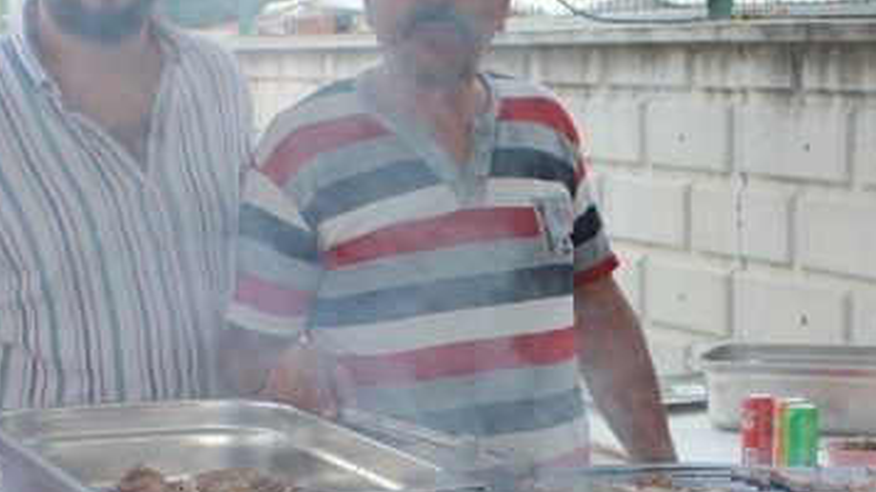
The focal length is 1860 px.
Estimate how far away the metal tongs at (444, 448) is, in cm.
257.3
